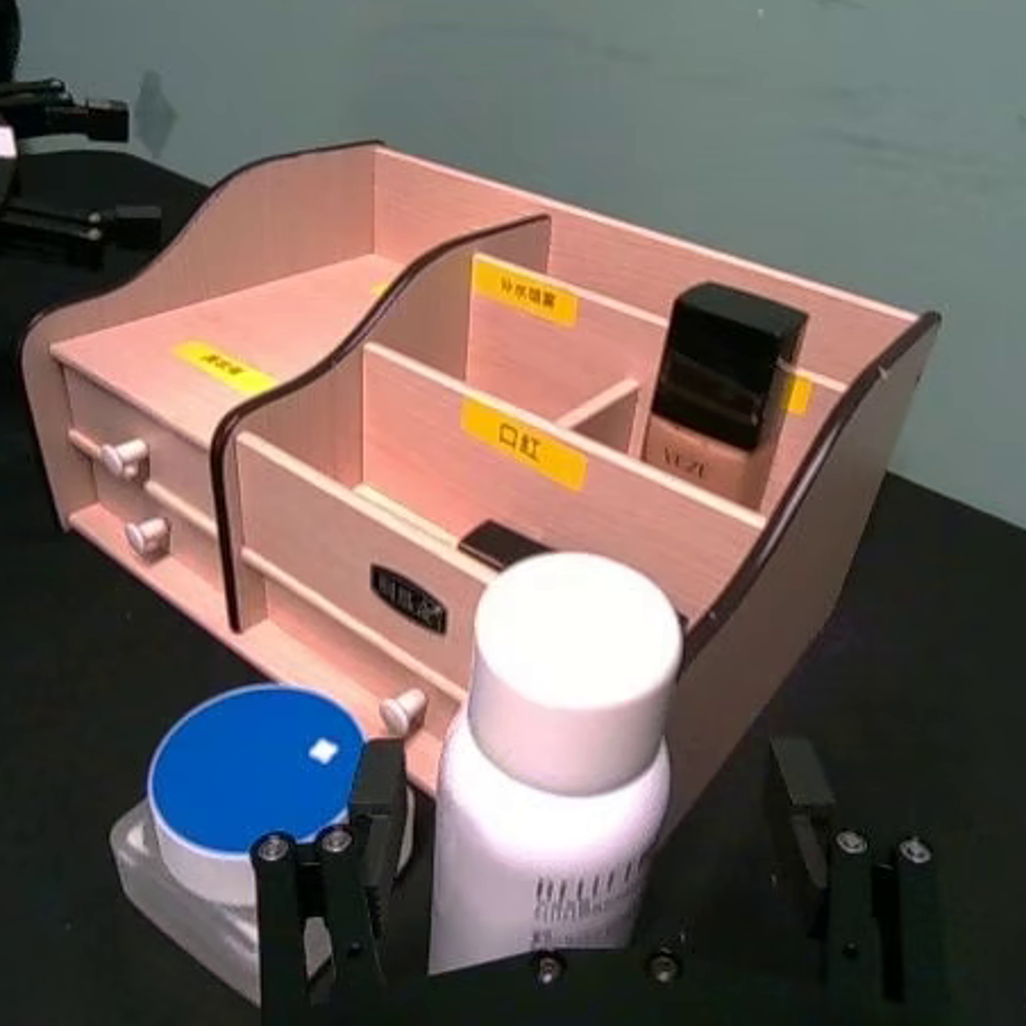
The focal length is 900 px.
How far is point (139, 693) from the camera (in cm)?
30.8
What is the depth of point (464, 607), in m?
0.247
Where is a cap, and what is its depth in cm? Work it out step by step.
Location: (579, 634)
Endpoints: (543, 789), (596, 557)
Apparent span = sqrt((596 - 543)^2 + (789 - 557)^2) = 238 px
Real span ≈ 4.0 cm
Distance from the camera = focal length * real span / apparent span = 900 * 4.0 / 238 = 15.1 cm
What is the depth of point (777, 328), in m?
0.261
